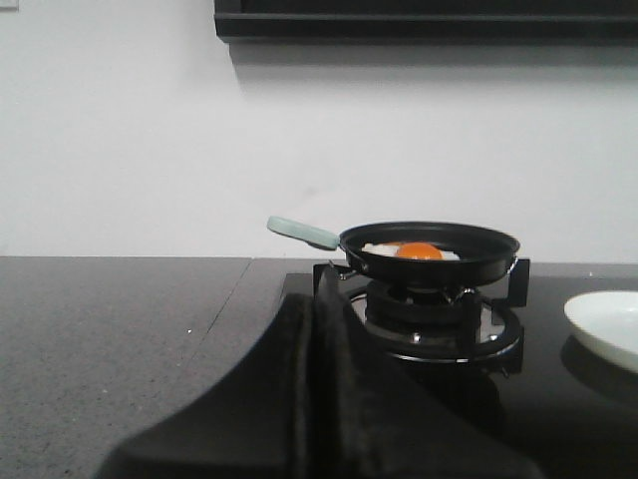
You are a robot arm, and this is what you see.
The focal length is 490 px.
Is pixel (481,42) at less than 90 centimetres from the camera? yes
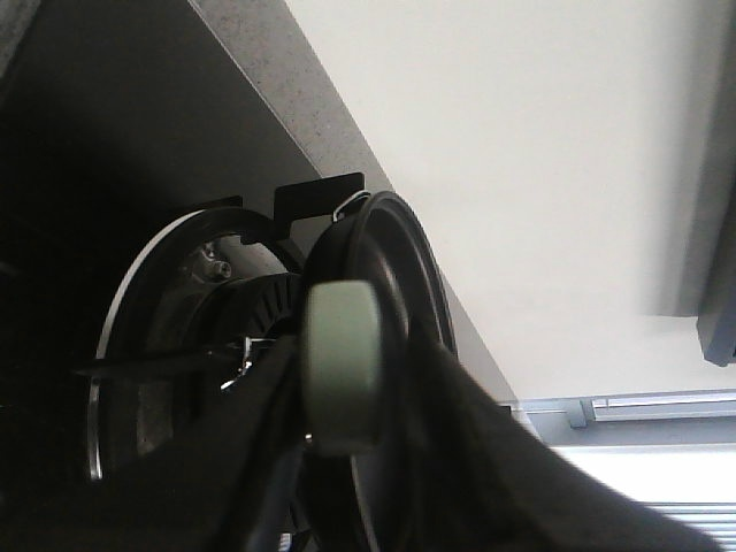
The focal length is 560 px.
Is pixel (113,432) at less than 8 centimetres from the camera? no
